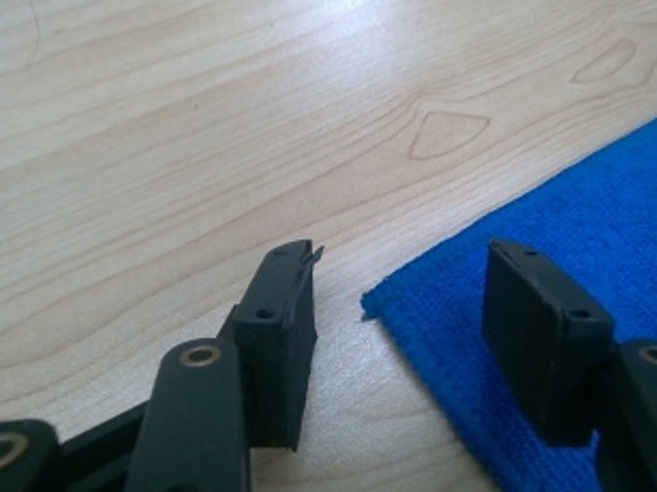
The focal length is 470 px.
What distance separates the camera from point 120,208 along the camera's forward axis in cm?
12.5

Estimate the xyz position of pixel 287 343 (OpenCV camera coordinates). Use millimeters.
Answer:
(-6, 15, 71)

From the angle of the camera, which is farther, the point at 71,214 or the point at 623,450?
the point at 71,214

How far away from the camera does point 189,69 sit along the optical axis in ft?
0.49

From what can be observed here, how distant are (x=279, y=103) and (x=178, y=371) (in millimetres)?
100

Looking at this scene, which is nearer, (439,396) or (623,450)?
(623,450)

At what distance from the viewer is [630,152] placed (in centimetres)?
14.0

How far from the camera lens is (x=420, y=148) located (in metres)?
0.14

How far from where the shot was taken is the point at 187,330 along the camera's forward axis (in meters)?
0.11

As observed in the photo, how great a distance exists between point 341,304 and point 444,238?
0.112 feet

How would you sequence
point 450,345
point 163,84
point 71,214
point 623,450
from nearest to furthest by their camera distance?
point 623,450 < point 450,345 < point 71,214 < point 163,84

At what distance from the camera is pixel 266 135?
138 millimetres

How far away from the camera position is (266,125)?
0.14 m

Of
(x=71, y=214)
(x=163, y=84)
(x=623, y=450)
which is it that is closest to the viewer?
(x=623, y=450)

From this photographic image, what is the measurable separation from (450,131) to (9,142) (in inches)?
4.99

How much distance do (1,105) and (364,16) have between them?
0.386 ft

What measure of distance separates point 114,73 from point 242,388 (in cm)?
12.1

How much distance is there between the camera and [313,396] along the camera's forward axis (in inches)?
4.15

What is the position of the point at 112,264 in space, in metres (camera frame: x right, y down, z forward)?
(-0.053, 0.005, 0.118)

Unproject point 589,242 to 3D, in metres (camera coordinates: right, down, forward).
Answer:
(0.064, -0.001, 0.110)

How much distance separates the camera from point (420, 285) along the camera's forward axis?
4.25 inches

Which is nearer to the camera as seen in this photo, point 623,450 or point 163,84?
point 623,450

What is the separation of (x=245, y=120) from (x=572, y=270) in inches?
3.88
